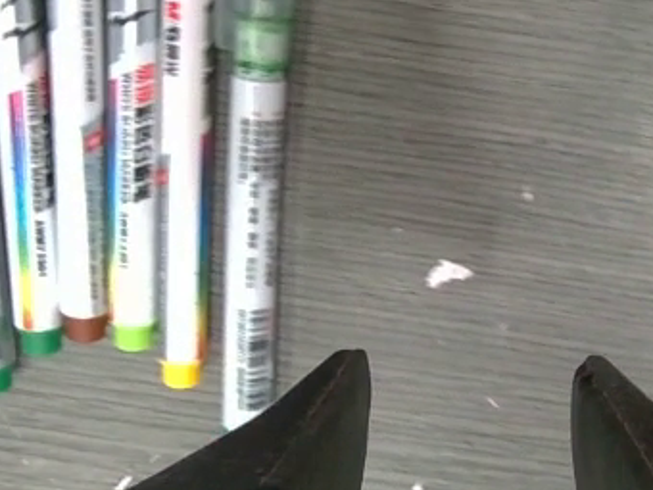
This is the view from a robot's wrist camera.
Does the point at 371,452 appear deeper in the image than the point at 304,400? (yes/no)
Yes

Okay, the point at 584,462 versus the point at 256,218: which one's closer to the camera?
Looks like the point at 584,462.

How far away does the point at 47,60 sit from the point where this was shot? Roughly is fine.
Roughly 19 cm from the viewpoint.

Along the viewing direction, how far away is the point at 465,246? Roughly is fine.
It's roughly 19 cm from the lens.

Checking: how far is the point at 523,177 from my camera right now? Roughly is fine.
Close to 19 cm.

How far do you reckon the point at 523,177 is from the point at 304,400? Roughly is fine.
Somewhere around 9 cm.

